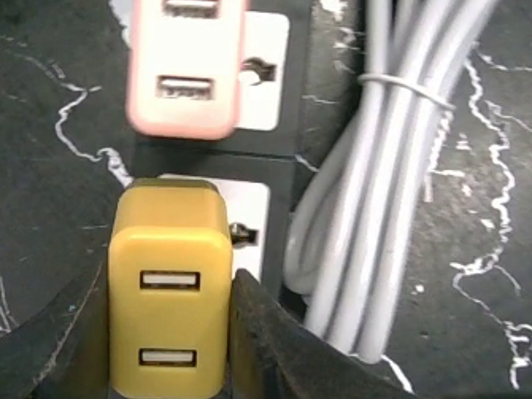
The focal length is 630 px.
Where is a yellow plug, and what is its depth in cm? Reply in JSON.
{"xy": [169, 250], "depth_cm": 12.5}
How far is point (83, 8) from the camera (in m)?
0.21
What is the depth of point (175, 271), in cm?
12.6
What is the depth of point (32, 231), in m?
0.22
